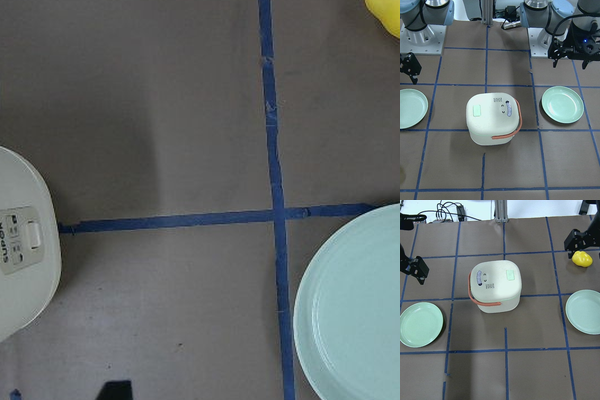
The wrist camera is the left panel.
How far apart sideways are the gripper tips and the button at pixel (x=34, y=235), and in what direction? 173 mm left
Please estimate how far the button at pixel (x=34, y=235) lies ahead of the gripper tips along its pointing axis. 231 mm
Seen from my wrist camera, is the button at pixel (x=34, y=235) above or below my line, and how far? 6 mm up
